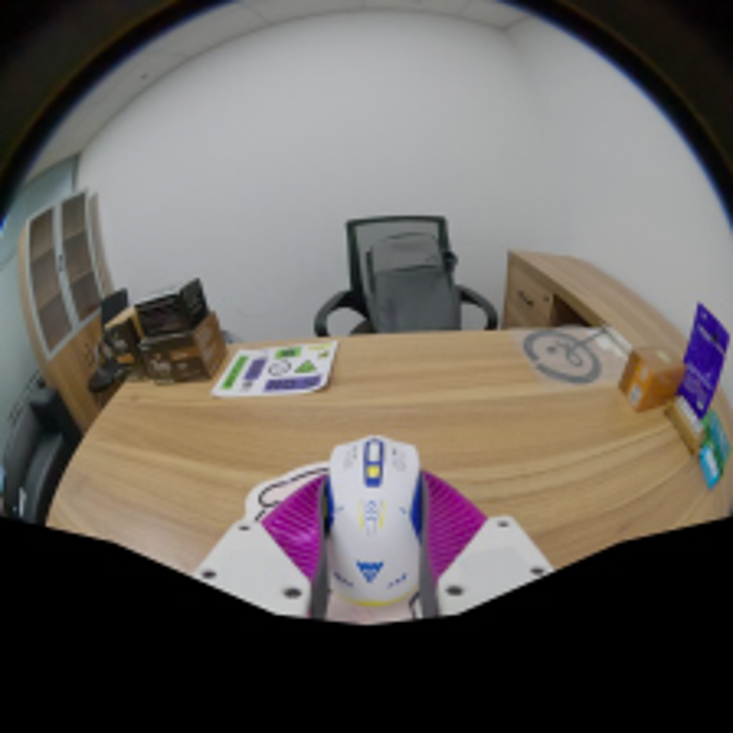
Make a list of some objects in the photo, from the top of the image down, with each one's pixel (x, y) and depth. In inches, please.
1. black office chair: [400, 269], 39.3 in
2. wooden cabinet: [531, 299], 37.2 in
3. brown cardboard box: [191, 355], 17.0 in
4. sticker sheet: [571, 355], 16.3 in
5. sticker sheet: [296, 368], 18.3 in

